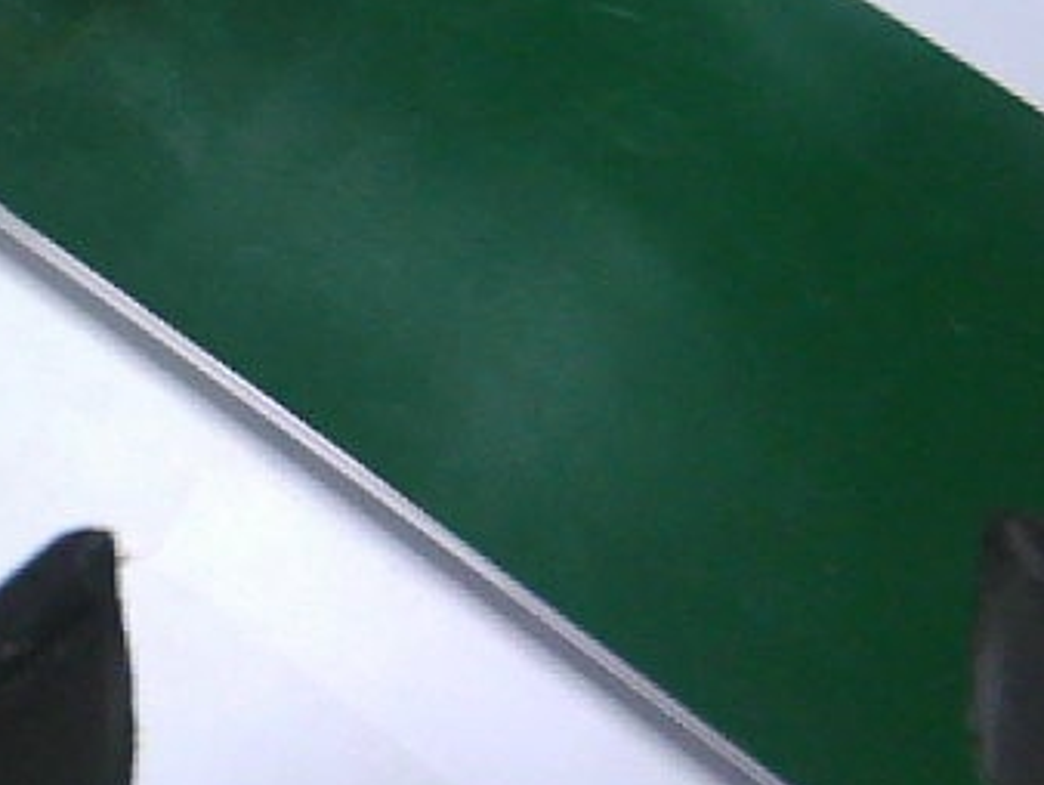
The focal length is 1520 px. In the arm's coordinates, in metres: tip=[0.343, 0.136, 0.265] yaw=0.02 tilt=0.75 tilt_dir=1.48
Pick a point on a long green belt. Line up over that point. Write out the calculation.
Long green belt: at (637, 245)
Spot straight below the gripper: (482, 776)
Gap right in the picture ≈ 0.029 m
Gap up in the picture ≈ 0.097 m
Picture right, in the arm's axes = (cos(yaw), sin(yaw)) = (cos(0.02), sin(0.02)) = (1.000, 0.020)
Picture up, in the arm's axes = (-sin(yaw), cos(yaw)) = (-0.020, 1.000)
Move = gap right × picture right + gap up × picture up = 0.029 × (1.000, 0.020) + 0.097 × (-0.020, 1.000) = (0.027, 0.098) m
Target = tip + move = (0.343, 0.136) + (0.027, 0.098) = (0.370, 0.234) m
Distance to move = √(0.027² + 0.098²) = 0.102 m
Lined up before moving (within 0.02 m)? 0.102 ≥ 0.02, so no
